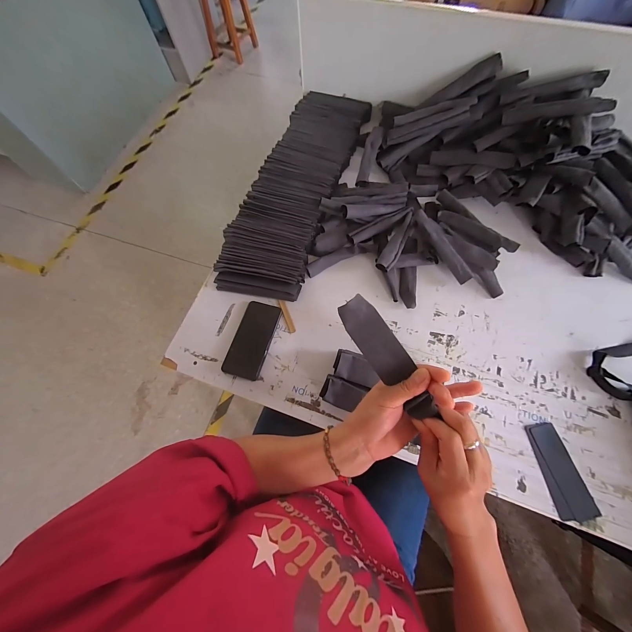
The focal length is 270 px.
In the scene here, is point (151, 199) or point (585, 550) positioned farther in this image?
point (151, 199)

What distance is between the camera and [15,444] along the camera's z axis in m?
1.293

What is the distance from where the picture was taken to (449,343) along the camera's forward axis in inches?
22.19

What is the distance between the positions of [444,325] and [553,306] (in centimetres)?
24.0

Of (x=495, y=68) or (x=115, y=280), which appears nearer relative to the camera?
(x=495, y=68)

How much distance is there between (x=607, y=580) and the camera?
0.989 meters

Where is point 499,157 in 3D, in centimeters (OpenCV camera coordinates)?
(42.7, -36.9, 61.9)

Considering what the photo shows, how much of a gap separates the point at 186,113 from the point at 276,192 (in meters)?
2.094

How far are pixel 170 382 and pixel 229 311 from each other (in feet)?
3.159

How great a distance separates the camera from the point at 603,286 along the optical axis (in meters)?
0.599

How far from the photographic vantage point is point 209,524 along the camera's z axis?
244 mm

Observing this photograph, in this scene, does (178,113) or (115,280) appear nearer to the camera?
(115,280)

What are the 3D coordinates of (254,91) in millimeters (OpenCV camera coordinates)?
(-512, -1878, 2221)

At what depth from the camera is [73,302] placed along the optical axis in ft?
5.181

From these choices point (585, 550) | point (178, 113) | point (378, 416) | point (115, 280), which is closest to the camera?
point (378, 416)

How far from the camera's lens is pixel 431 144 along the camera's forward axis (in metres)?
0.695

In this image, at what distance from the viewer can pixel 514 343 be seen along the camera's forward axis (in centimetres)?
56.4

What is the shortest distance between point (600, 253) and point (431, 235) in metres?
0.378

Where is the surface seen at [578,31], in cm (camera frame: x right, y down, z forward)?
(53.9, -58.3, 54.6)

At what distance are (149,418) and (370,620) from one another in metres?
1.365

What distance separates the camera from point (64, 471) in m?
1.186

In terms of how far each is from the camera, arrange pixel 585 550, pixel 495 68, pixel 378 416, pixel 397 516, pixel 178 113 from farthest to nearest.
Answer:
pixel 178 113 → pixel 585 550 → pixel 495 68 → pixel 397 516 → pixel 378 416

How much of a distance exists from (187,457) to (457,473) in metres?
0.300
